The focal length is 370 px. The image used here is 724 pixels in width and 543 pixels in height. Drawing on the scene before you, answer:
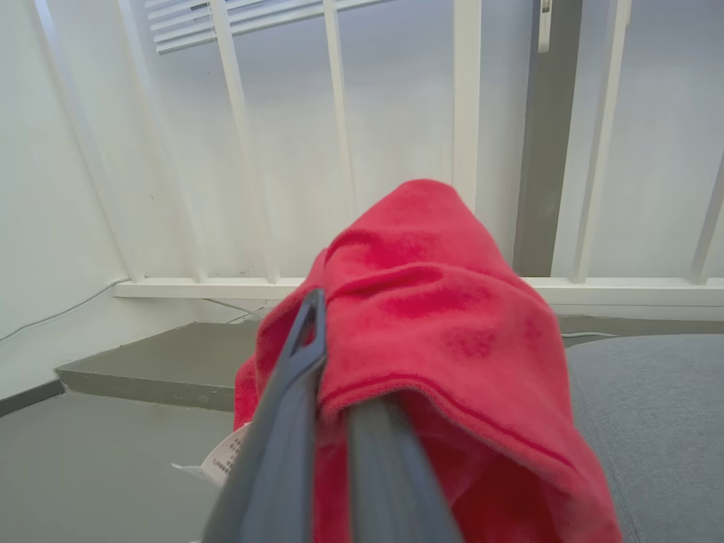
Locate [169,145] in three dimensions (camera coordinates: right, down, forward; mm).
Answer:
(-423, -278, 761)

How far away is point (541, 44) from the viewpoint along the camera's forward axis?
626mm

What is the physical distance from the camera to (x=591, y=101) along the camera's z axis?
2.477ft

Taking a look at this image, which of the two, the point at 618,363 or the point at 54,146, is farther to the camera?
the point at 54,146

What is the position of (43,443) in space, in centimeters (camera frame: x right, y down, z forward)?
(-72.8, 39.9, 74.4)

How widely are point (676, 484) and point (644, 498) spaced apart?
0.94 inches

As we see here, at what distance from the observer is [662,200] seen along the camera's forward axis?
2.759 feet

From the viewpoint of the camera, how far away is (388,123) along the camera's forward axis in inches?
34.36

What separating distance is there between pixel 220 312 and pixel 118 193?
42.9 centimetres

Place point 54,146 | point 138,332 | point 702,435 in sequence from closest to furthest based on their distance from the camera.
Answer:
point 702,435, point 54,146, point 138,332

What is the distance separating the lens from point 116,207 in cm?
82.0

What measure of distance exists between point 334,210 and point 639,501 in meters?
0.823

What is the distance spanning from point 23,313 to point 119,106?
21.90 inches

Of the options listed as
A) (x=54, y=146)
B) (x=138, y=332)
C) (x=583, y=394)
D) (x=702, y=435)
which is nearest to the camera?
(x=702, y=435)

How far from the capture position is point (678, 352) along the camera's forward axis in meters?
0.394

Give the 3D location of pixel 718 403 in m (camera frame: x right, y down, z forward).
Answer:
(0.299, 0.111, 0.328)

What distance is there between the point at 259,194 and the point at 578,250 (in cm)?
60.5

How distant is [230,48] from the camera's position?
24.49 inches

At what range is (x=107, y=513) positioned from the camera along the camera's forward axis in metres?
0.601

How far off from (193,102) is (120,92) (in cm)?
16.7

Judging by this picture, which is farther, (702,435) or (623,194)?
(623,194)

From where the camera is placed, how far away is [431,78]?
0.818 metres
